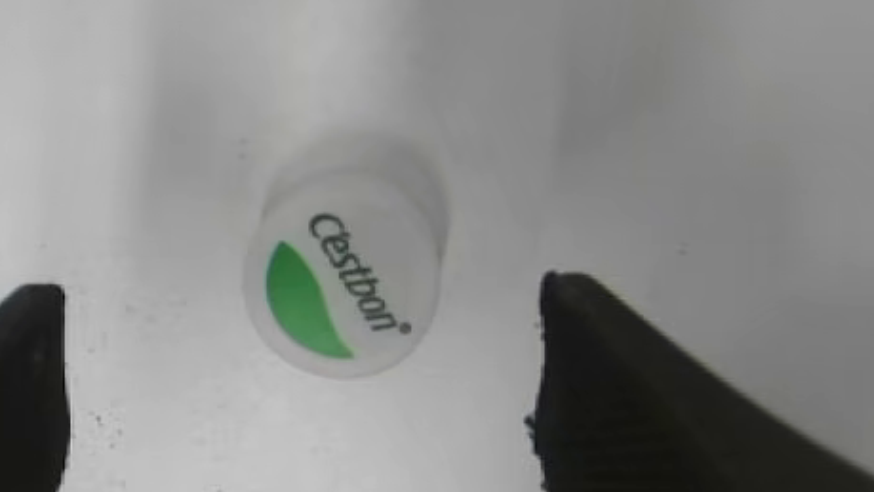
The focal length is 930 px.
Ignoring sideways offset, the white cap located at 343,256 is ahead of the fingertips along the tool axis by 24 mm.
